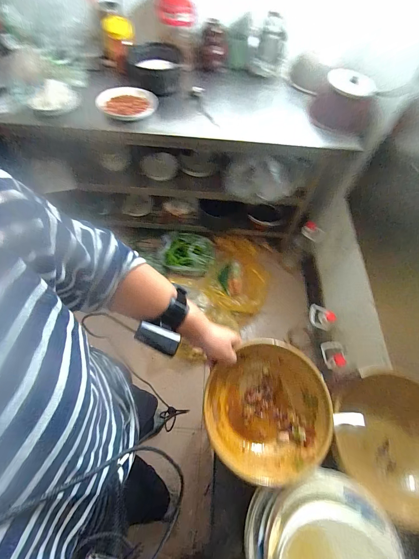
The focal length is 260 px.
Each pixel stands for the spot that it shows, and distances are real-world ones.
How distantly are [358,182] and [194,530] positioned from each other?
5.646ft

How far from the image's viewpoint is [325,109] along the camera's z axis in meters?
1.062

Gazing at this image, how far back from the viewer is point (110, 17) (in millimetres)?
980

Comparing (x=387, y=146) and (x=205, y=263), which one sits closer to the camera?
(x=387, y=146)

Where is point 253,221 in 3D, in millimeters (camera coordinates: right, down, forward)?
(262, -343, 1552)

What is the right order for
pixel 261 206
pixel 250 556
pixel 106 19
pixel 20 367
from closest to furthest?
pixel 20 367 → pixel 250 556 → pixel 106 19 → pixel 261 206

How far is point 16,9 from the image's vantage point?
1.032 meters

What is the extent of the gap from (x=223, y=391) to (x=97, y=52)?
1.403m

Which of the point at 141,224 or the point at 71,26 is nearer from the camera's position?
the point at 71,26

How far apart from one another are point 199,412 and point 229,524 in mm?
817

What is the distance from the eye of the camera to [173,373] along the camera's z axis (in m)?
1.374

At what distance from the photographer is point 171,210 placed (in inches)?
62.37

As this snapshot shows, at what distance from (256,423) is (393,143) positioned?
3.993ft

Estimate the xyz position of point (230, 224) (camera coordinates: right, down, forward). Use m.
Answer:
(0.131, -0.349, 1.652)

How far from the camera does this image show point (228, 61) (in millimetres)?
1227

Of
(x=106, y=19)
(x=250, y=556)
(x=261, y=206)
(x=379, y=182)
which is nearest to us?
(x=250, y=556)

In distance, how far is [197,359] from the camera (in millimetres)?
1368

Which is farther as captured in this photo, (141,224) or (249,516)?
(141,224)

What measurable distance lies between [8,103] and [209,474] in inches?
68.05

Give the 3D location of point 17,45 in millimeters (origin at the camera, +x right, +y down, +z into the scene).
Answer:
(-735, -898, 1016)

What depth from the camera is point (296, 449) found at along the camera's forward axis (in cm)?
46.6

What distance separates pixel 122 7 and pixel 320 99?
0.905 m

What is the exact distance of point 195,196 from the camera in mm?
1398
